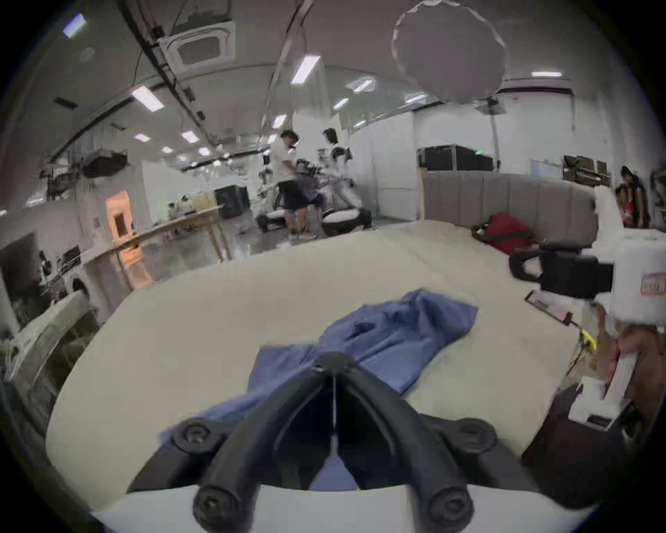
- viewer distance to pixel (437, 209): 114.7 centimeters
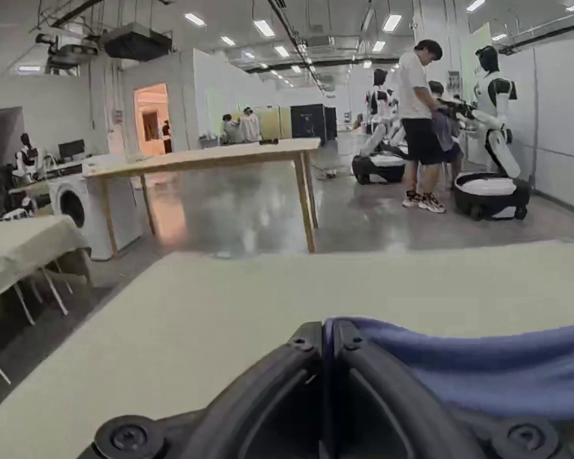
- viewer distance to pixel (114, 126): 619.6 centimeters
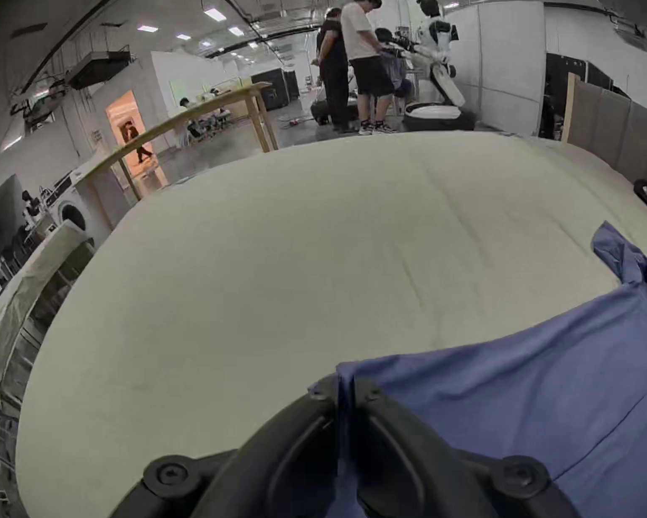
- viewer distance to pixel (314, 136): 277.9 centimeters
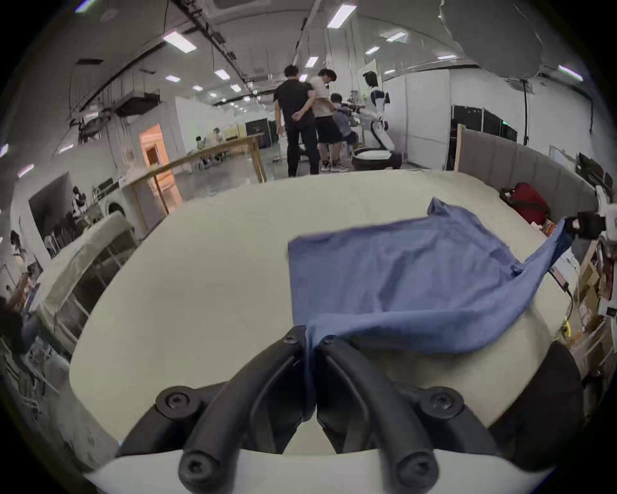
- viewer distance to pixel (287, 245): 47.9 centimeters
